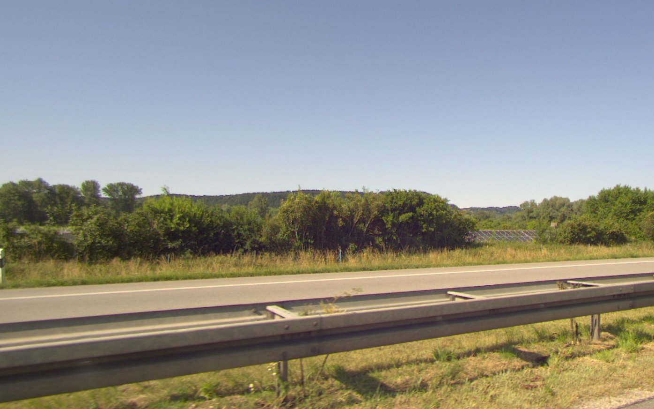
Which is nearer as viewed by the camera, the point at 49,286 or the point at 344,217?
the point at 49,286

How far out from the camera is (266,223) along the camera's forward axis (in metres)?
27.1

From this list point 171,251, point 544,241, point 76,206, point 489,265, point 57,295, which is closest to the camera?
point 57,295

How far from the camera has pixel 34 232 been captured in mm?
22158

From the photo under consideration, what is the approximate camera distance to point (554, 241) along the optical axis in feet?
110

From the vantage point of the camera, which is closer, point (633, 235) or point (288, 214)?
point (288, 214)

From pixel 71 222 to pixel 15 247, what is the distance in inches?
94.2

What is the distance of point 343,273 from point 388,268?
2.45 meters

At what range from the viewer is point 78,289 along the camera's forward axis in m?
11.0

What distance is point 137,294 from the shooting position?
10.1 metres

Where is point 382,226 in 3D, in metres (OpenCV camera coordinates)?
(3.66, 1.39, 30.03)

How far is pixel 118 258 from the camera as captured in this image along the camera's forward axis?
22039 mm

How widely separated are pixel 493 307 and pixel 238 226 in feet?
77.3

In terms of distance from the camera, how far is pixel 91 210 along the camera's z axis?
75.4 feet

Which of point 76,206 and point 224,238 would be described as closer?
point 76,206

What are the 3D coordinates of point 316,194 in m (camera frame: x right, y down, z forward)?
(-0.56, -0.55, 26.97)

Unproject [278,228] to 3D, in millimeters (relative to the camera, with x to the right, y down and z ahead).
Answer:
(-2701, 1351, 27062)

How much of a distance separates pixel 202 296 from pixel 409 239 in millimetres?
23004

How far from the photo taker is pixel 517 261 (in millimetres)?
18010

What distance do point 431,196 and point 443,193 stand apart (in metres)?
4.87

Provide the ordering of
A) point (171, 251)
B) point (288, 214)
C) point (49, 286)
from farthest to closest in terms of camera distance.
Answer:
point (288, 214) > point (171, 251) > point (49, 286)

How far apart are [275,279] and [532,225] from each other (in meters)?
28.7

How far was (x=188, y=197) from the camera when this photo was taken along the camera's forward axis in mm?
26310
